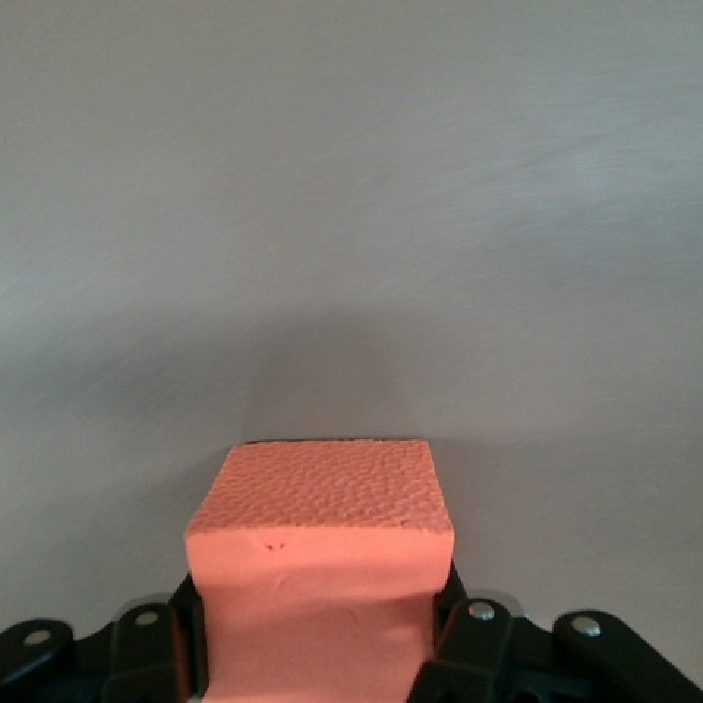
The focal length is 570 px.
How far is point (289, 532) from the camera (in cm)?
12.4
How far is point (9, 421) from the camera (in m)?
0.180
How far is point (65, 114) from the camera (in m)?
0.167
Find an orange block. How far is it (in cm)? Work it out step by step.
Pixel: (321, 541)
Edge pixels: (191, 571), (447, 571)
Span in pixels = 447 - 191 = 256 px
Actual span ≈ 5.7 cm
Depth = focal length · actual span / span in pixels = 570 · 5.7 / 256 = 12.7 cm
